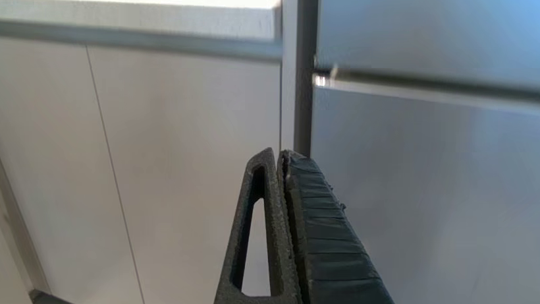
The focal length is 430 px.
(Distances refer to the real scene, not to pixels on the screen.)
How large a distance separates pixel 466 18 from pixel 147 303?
0.81 m

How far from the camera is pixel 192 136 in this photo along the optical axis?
636 mm

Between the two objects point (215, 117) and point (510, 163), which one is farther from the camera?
point (215, 117)

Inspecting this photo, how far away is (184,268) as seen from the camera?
0.79 metres

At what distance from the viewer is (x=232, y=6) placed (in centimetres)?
51.5

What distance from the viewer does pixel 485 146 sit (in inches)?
15.55

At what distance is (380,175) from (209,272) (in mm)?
433

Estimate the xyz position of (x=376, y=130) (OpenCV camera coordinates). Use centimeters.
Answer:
(10.5, -2.0, 43.3)

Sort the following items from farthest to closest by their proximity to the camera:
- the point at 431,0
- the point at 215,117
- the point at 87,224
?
the point at 87,224, the point at 215,117, the point at 431,0

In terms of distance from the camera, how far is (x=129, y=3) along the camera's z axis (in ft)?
1.83

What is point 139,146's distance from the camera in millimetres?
688

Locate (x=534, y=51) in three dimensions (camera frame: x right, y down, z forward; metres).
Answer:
(0.214, -0.081, 0.360)

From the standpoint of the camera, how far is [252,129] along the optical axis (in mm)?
590

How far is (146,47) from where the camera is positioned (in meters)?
0.60

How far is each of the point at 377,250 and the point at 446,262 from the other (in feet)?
0.25

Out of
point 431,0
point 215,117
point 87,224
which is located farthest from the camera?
point 87,224

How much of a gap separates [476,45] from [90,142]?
1.996 feet

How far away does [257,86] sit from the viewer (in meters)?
0.56

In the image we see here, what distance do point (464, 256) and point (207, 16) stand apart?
40.2cm

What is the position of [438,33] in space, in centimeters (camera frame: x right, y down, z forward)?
(14.6, -10.2, 38.5)

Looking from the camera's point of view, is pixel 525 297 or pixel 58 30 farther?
pixel 58 30

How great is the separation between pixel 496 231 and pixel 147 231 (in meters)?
0.58

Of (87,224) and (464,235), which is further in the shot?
(87,224)
